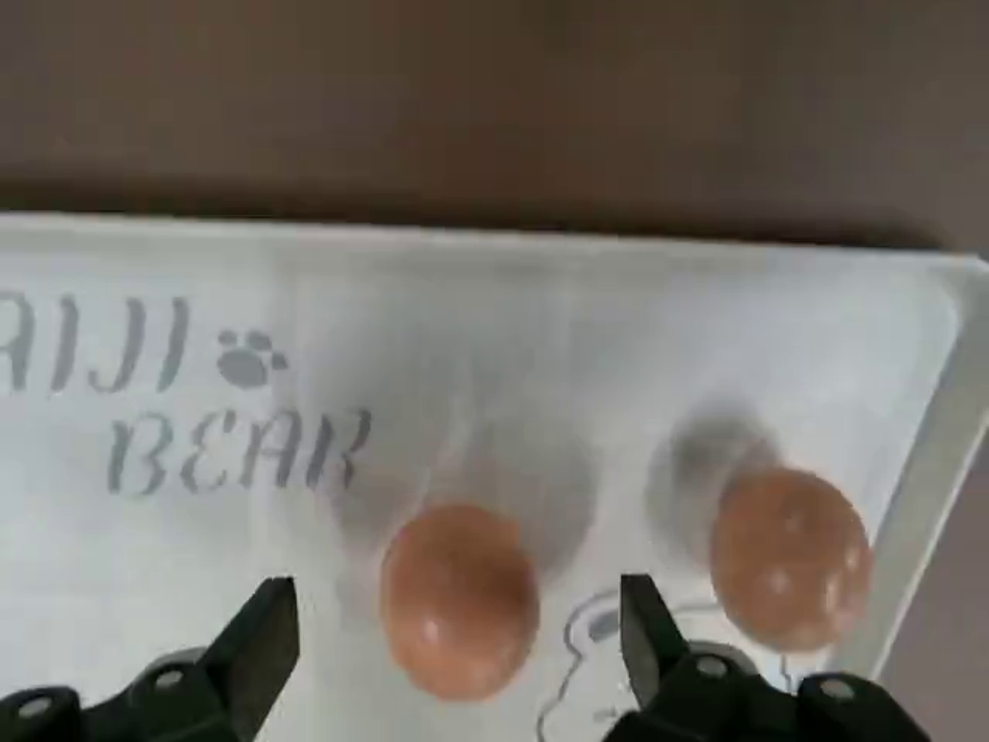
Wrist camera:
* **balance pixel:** balance not found
* **cream-white tray position in the image:** (510, 339)
